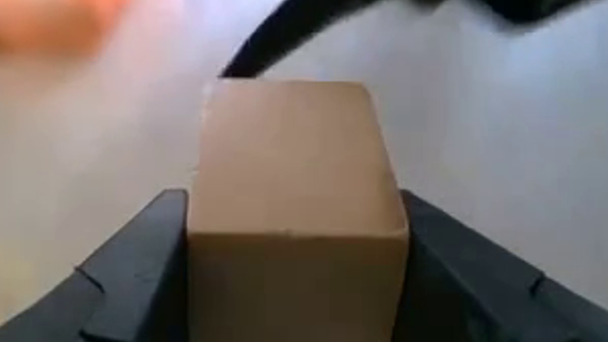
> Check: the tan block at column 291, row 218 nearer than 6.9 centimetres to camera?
no
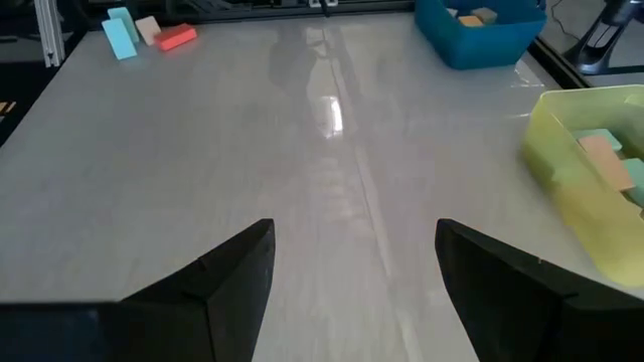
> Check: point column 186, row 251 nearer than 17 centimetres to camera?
no
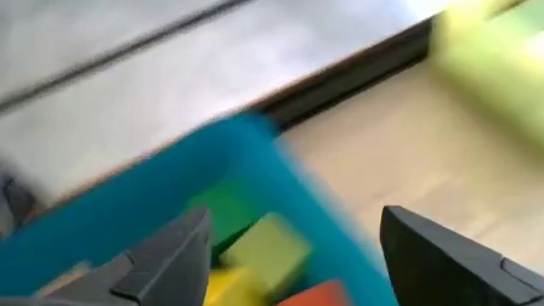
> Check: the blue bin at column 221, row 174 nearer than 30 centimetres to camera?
yes
